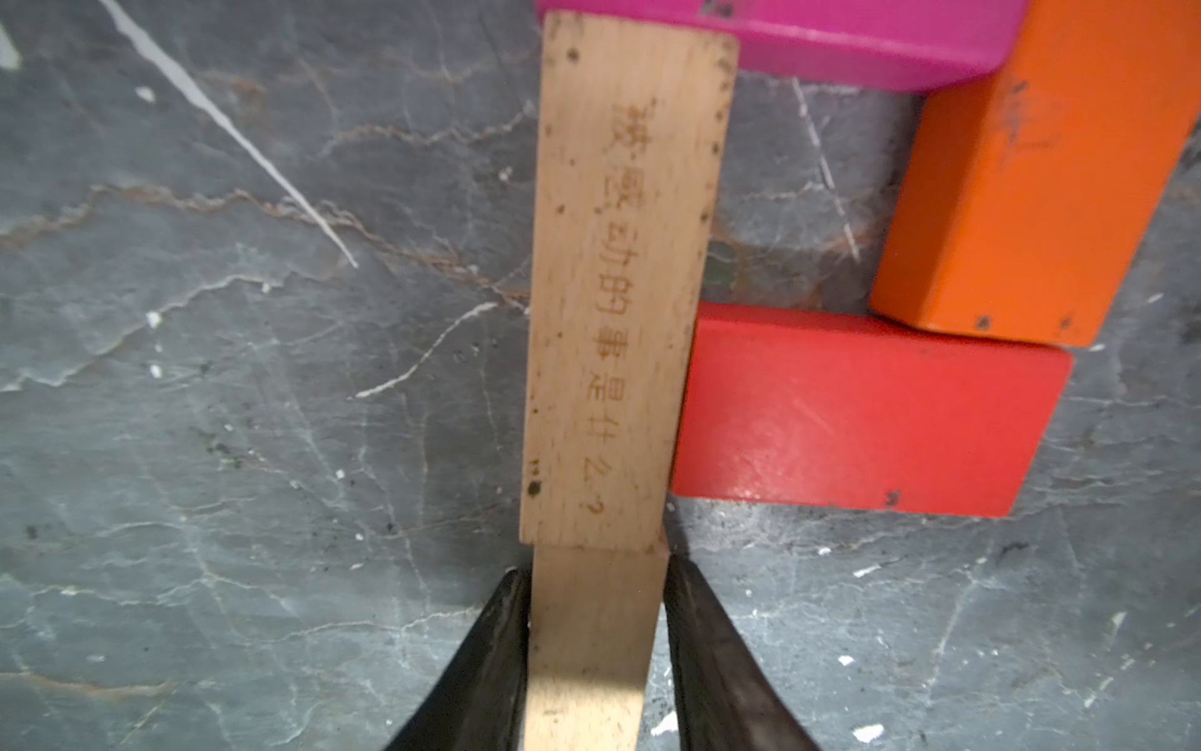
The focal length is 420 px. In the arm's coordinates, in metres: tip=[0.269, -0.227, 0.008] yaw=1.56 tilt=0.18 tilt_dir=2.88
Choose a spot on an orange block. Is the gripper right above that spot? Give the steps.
Orange block: at (1039, 176)
Spot straight below the gripper: (599, 596)
Gap right in the image ~ 0.059 m
Gap up in the image ~ 0.081 m
Image right, in the arm's axes = (cos(yaw), sin(yaw)) = (cos(1.56), sin(1.56)) = (0.011, 1.000)
Image up, in the arm's axes = (-sin(yaw), cos(yaw)) = (-1.000, 0.011)
Move = gap right * image right + gap up * image up = 0.059 * (0.011, 1.000) + 0.081 * (-1.000, 0.011) = (-0.080, 0.060) m
Goal = tip + move = (0.269, -0.227) + (-0.080, 0.060) = (0.189, -0.167) m
Distance to move = sqrt((-0.080)**2 + 0.060**2) = 0.100 m
Lined up (within 0.02 m)? 0.100 >= 0.02, so no
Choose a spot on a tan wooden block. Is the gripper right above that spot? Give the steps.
Tan wooden block: at (595, 643)
Spot straight below the gripper: (599, 596)
Gap right in the image ~ -0.001 m
Gap up in the image ~ 0.003 m
Image right, in the arm's axes = (cos(yaw), sin(yaw)) = (cos(1.56), sin(1.56)) = (0.011, 1.000)
Image up, in the arm's axes = (-sin(yaw), cos(yaw)) = (-1.000, 0.011)
Move = gap right * image right + gap up * image up = -0.001 * (0.011, 1.000) + 0.003 * (-1.000, 0.011) = (-0.003, -0.001) m
Goal = tip + move = (0.269, -0.227) + (-0.003, -0.001) = (0.266, -0.228) m
Distance to move = sqrt((-0.003)**2 + (-0.001)**2) = 0.003 m
Lined up (within 0.02 m)? 0.003 < 0.02, so yes
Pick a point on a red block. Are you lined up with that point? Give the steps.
Red block: at (858, 411)
Spot straight below the gripper: (599, 596)
Gap right in the image ~ 0.040 m
Gap up in the image ~ 0.049 m
Image right, in the arm's axes = (cos(yaw), sin(yaw)) = (cos(1.56), sin(1.56)) = (0.011, 1.000)
Image up, in the arm's axes = (-sin(yaw), cos(yaw)) = (-1.000, 0.011)
Move = gap right * image right + gap up * image up = 0.040 * (0.011, 1.000) + 0.049 * (-1.000, 0.011) = (-0.049, 0.041) m
Goal = tip + move = (0.269, -0.227) + (-0.049, 0.041) = (0.220, -0.186) m
Distance to move = sqrt((-0.049)**2 + 0.041**2) = 0.064 m
Lined up (within 0.02 m)? 0.064 >= 0.02, so no
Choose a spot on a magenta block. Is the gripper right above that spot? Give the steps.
Magenta block: at (811, 39)
Spot straight below the gripper: (599, 596)
Gap right in the image ~ 0.026 m
Gap up in the image ~ 0.096 m
Image right, in the arm's axes = (cos(yaw), sin(yaw)) = (cos(1.56), sin(1.56)) = (0.011, 1.000)
Image up, in the arm's axes = (-sin(yaw), cos(yaw)) = (-1.000, 0.011)
Move = gap right * image right + gap up * image up = 0.026 * (0.011, 1.000) + 0.096 * (-1.000, 0.011) = (-0.096, 0.027) m
Goal = tip + move = (0.269, -0.227) + (-0.096, 0.027) = (0.173, -0.200) m
Distance to move = sqrt((-0.096)**2 + 0.027**2) = 0.100 m
Lined up (within 0.02 m)? 0.100 >= 0.02, so no
